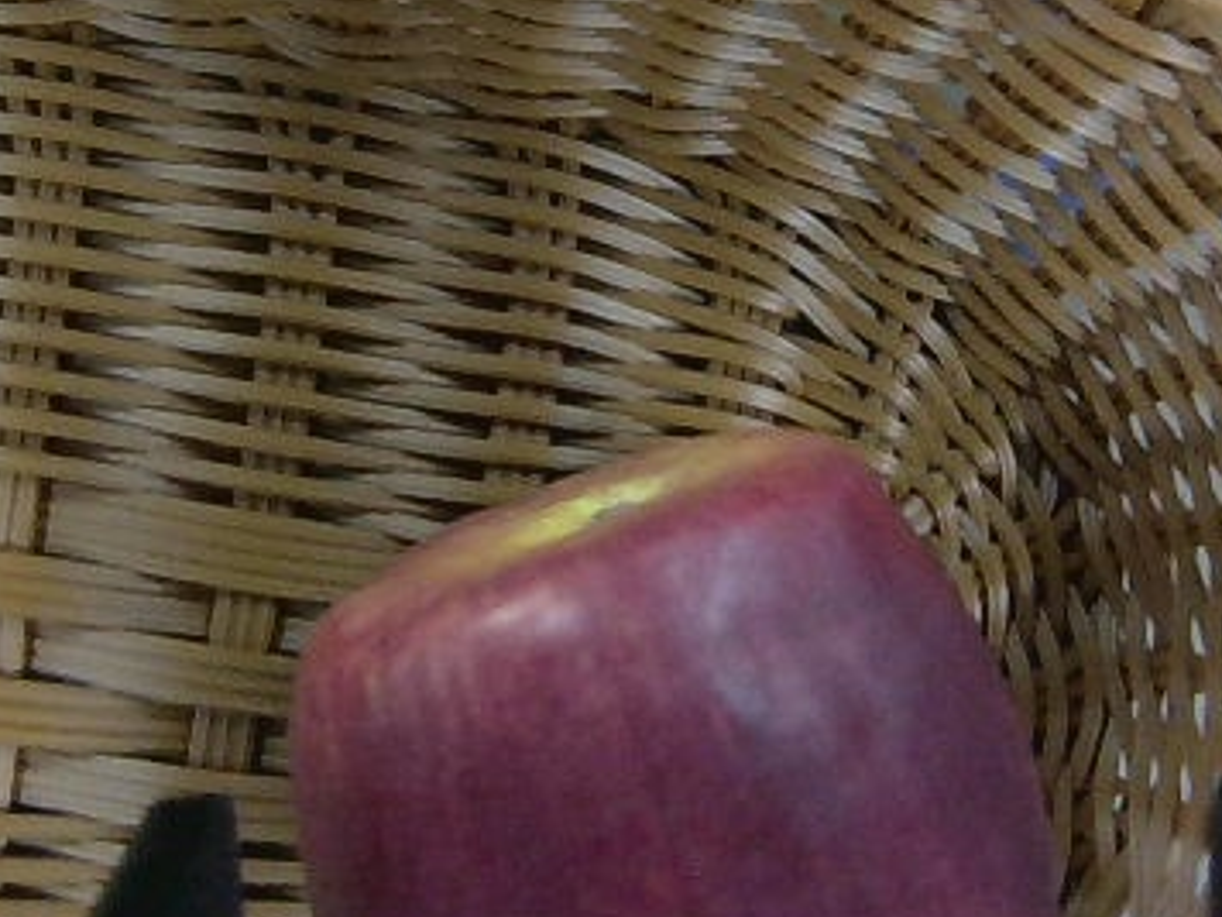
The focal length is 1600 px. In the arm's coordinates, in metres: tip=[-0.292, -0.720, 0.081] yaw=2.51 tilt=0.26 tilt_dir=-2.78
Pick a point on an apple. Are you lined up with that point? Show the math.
Apple: at (671, 784)
Spot straight below the gripper: (709, 819)
Gap right in the image ≈ -0.004 m
Gap up in the image ≈ 0.003 m
Image right, in the arm's axes = (cos(yaw), sin(yaw)) = (cos(2.51), sin(2.51)) = (-0.807, 0.590)
Image up, in the arm's axes = (-sin(yaw), cos(yaw)) = (-0.590, -0.807)
Move = gap right * image right + gap up * image up = -0.004 * (-0.807, 0.590) + 0.003 * (-0.590, -0.807) = (0.001, -0.005) m
New position = tip + move = (-0.292, -0.720) + (0.001, -0.005) = (-0.291, -0.725) m
Length of the move = sqrt(0.001^2 + (-0.005)^2) = 0.005 m
Lined up (within 0.02 m)? 0.005 < 0.02, so yes
